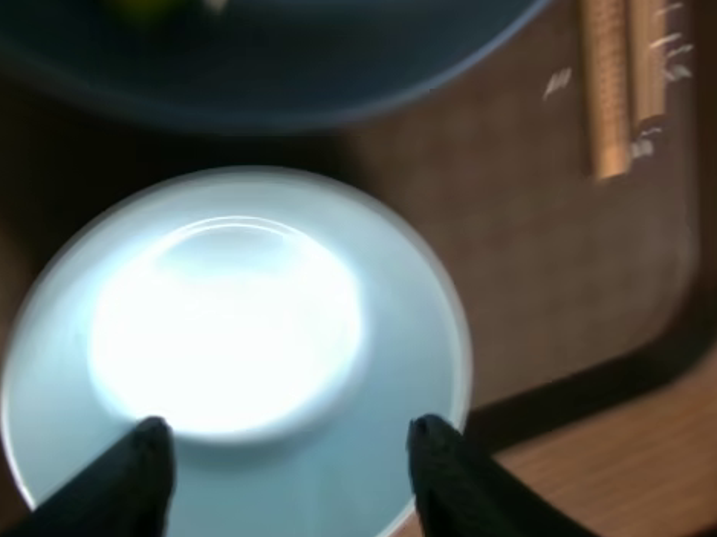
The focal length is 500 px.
If I'm looking through this camera, how far away is the round dark blue dish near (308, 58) (cm)? No need to be exact. Format: JSON
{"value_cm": 15}
Gripper-to-round dark blue dish alignment offset, please. Measure in cm. No need to be exact. Format: JSON Count right and down as positive.
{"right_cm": 1, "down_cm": -6}
